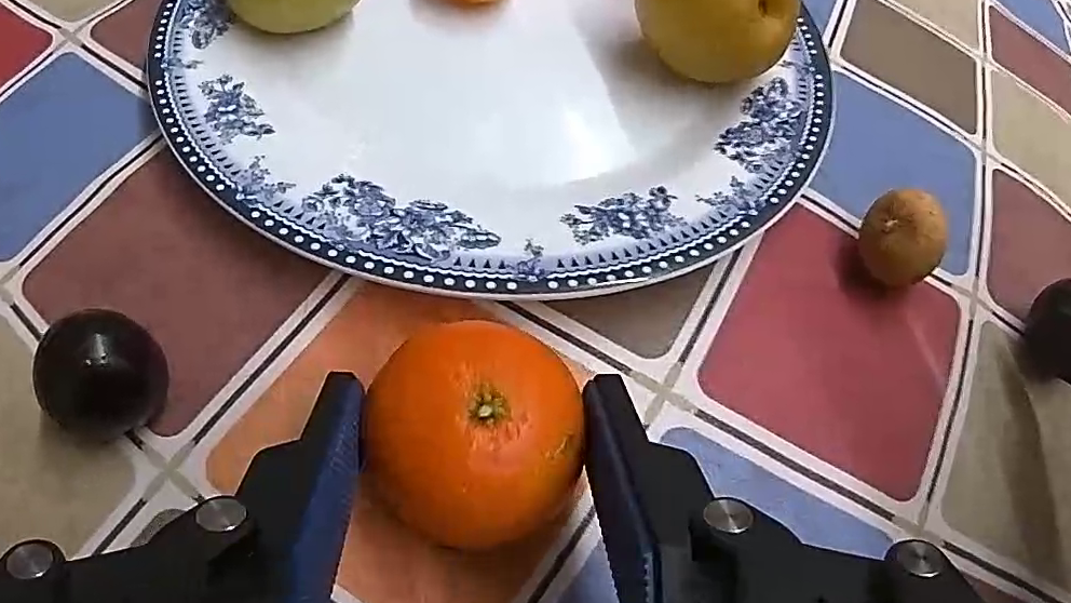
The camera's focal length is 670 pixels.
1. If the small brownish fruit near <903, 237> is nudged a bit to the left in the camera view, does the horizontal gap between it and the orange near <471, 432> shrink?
yes
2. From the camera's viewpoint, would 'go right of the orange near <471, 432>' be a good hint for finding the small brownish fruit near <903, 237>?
yes
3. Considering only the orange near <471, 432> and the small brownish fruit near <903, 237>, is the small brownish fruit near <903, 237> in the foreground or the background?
the background
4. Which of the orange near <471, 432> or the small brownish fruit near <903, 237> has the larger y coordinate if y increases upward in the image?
the small brownish fruit
